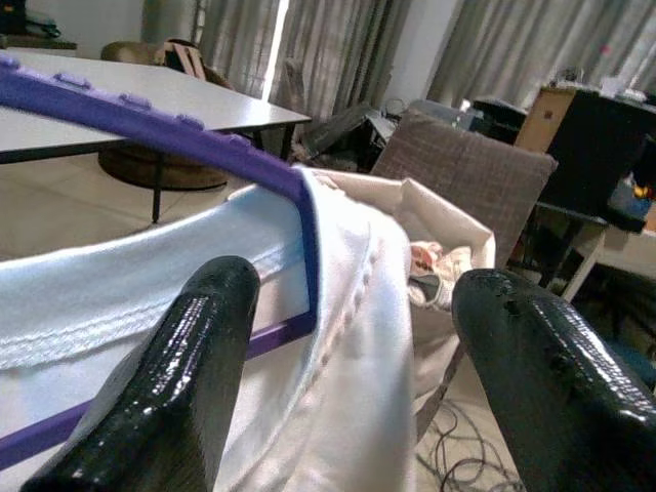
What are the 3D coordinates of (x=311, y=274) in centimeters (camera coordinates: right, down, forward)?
(-0.5, 0.8, 11.4)

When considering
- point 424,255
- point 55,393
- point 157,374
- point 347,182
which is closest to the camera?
point 157,374

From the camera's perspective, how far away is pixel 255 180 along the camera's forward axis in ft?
0.387

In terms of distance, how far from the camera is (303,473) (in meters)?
0.104

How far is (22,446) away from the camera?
0.332 ft

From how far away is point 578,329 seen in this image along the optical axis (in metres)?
0.067

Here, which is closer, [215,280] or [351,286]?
[215,280]

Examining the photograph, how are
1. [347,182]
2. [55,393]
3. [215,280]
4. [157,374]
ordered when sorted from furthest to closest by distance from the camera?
[347,182], [55,393], [215,280], [157,374]

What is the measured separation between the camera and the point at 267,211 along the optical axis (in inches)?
4.79

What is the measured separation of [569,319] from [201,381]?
60mm

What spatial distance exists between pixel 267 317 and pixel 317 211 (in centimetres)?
3.4

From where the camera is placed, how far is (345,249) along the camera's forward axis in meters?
0.115

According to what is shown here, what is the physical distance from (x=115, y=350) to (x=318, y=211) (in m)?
0.066

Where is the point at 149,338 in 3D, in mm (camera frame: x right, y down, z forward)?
(-28, 15, 65)

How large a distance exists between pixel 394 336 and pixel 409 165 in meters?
0.896

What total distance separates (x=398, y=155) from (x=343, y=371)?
0.916 m

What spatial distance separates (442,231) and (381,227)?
671mm

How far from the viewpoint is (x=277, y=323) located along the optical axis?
116 millimetres

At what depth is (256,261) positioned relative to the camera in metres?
0.120

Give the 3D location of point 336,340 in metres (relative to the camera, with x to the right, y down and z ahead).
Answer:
(0.002, 0.026, 0.109)

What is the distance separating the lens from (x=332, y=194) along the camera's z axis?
12.8cm

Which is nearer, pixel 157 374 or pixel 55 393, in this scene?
pixel 157 374
